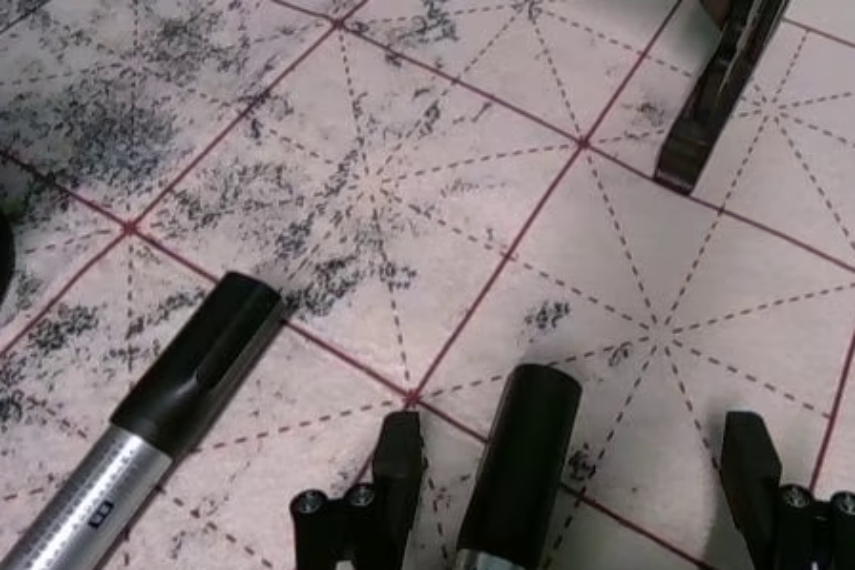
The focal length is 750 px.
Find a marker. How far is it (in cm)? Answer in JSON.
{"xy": [520, 456], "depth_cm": 17.3}
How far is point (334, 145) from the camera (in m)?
0.24
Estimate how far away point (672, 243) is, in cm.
22.9
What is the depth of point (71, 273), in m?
0.21
